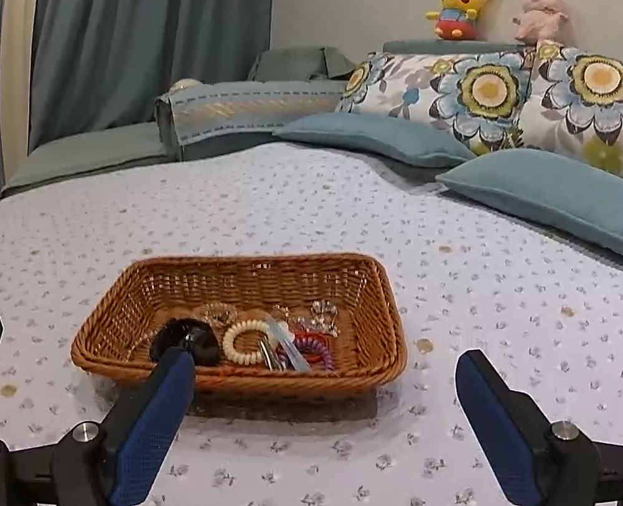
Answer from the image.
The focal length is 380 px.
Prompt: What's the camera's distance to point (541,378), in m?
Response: Roughly 0.318 m.

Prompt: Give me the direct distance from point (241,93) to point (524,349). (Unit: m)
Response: Roughly 1.205 m.

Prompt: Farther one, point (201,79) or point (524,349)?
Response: Point (201,79).

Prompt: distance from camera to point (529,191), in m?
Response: Roughly 0.631 m.

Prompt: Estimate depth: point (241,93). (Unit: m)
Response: Roughly 1.245 m.

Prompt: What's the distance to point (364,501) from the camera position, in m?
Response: Roughly 0.222 m.

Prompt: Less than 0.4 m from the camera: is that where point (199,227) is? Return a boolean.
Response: False

